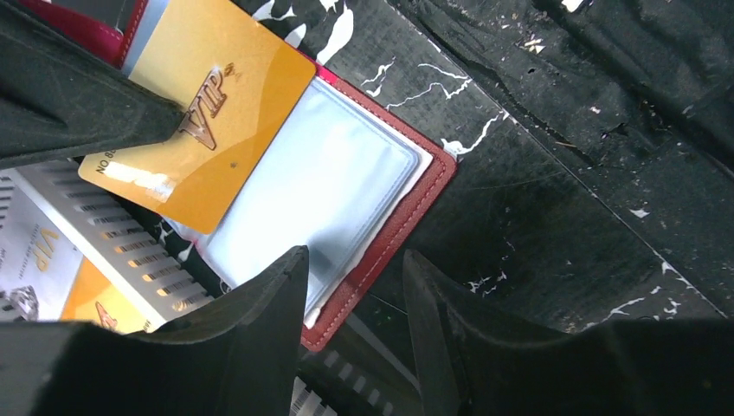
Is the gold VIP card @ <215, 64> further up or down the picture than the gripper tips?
Up.
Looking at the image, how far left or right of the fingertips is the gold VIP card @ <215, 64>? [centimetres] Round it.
5 cm left.
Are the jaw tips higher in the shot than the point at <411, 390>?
Yes.
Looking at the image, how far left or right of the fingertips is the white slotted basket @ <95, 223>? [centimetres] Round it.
12 cm left.
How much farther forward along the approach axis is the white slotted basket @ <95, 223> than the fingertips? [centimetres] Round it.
2 cm.
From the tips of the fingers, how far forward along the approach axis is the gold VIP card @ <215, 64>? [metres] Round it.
0.05 m.
